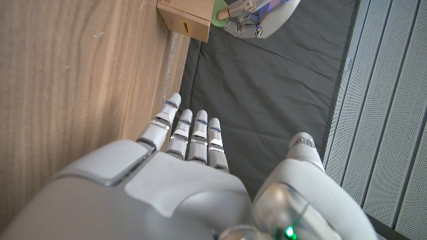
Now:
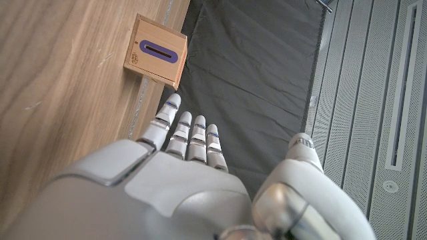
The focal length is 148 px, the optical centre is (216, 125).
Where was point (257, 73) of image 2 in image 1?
[285, 30]
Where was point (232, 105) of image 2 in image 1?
[257, 70]
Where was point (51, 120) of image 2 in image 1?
[110, 57]
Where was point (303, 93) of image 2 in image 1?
[338, 50]
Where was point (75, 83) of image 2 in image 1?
[124, 22]
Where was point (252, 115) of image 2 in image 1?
[279, 79]
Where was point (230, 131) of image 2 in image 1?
[255, 97]
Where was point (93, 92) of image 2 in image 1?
[137, 38]
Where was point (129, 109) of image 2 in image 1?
[162, 68]
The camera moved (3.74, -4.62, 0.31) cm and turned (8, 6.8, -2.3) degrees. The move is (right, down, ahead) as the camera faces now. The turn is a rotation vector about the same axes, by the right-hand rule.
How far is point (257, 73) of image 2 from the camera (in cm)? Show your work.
Match in image 1: (285, 30)
Lens distortion: small, but non-square pixels can throw off triangulation
Depth by eye ≈ 84.6 cm
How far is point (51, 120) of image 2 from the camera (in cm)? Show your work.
Match in image 1: (110, 57)
Lens distortion: small, but non-square pixels can throw off triangulation
Depth by eye ≈ 15.1 cm
